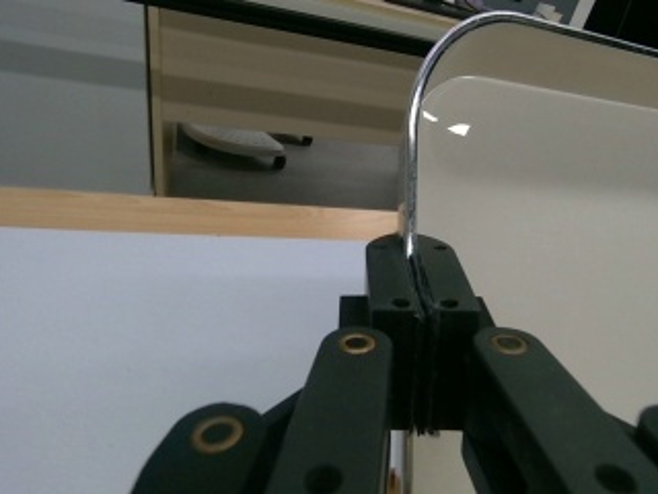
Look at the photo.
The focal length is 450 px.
Is it the case that the point at [132, 387] is closer to the camera than the point at [110, 219]?
a: No b: Yes
b: Yes
Which is more close to camera, the point at [408, 85] or the point at [258, 143]?
a: the point at [408, 85] b: the point at [258, 143]
a: the point at [408, 85]
The point at [229, 283] or the point at [352, 204], which one's closer?
a: the point at [229, 283] b: the point at [352, 204]
a: the point at [229, 283]
Would you say the point at [251, 64] sits under 2.5 m away from the camera?
a: No b: Yes
b: Yes
